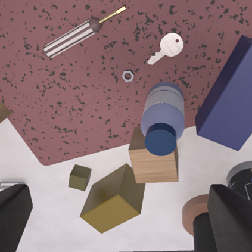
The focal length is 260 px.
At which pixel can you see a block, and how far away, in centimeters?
(114,200), 33.9 centimeters

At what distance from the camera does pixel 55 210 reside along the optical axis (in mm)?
476

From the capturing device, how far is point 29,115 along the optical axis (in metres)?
0.38

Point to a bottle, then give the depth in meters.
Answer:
(163,118), 0.248 meters

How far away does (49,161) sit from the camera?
1.363 feet

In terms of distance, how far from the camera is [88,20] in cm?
29.4

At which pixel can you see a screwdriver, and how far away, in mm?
[78, 34], 290 mm

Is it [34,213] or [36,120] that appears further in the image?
[34,213]

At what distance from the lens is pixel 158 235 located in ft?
1.52

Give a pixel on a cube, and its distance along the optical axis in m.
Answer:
[151,163], 0.313 m

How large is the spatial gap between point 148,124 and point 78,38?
128 mm

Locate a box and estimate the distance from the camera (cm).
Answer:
(244, 92), 25.8 cm

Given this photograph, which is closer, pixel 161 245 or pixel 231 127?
pixel 231 127

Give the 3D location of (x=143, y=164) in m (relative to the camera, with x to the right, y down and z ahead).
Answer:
(0.021, 0.048, 0.317)

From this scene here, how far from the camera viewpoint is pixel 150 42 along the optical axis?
29.4 centimetres

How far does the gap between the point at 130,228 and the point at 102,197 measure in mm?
143

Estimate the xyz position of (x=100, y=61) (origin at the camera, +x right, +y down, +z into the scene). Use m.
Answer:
(-0.031, -0.078, 0.316)

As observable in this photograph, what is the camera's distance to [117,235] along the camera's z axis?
484 millimetres

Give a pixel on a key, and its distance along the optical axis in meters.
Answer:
(168, 47), 0.290 meters

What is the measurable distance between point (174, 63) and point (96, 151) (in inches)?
6.77

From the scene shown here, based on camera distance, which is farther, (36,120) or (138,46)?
(36,120)

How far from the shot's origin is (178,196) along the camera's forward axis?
0.41m

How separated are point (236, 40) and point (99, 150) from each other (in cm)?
23.2
